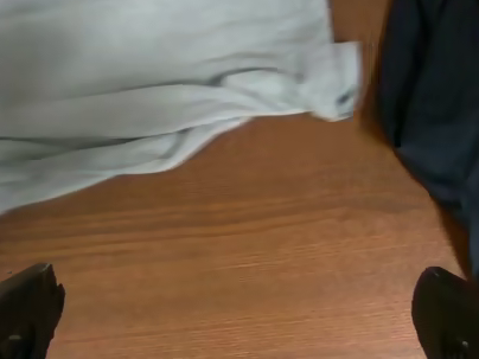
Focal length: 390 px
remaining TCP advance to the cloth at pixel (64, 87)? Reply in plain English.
Roughly 12.3 inches.

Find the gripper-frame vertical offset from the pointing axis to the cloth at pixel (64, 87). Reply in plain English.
The gripper should go 1.6 inches down.

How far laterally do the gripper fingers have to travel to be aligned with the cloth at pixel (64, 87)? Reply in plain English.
7.1 inches to the left, approximately.

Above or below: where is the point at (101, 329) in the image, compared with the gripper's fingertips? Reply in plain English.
The point at (101, 329) appears below the gripper's fingertips in the image.

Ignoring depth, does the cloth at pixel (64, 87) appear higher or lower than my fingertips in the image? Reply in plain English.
The cloth at pixel (64, 87) is higher in the image.

